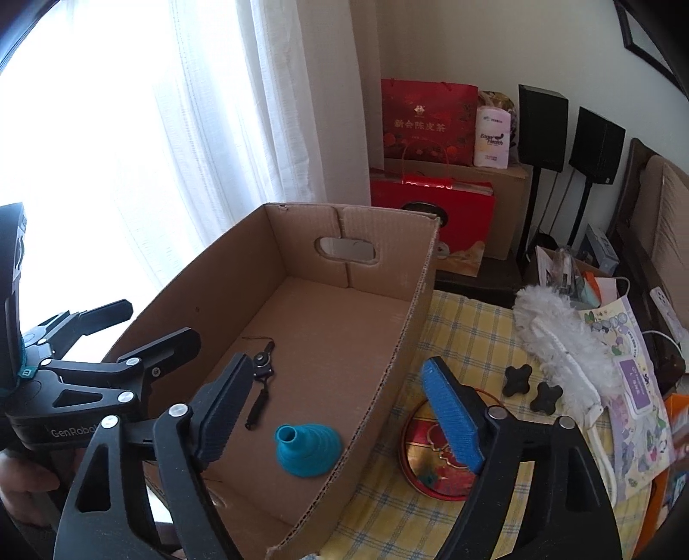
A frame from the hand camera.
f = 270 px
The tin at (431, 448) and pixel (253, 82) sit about 44.9 centimetres from each other.
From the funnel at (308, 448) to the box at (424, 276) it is 17.8 centimetres.
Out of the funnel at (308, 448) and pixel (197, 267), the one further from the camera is pixel (197, 267).
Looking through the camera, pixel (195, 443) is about 5.8 centimetres away.
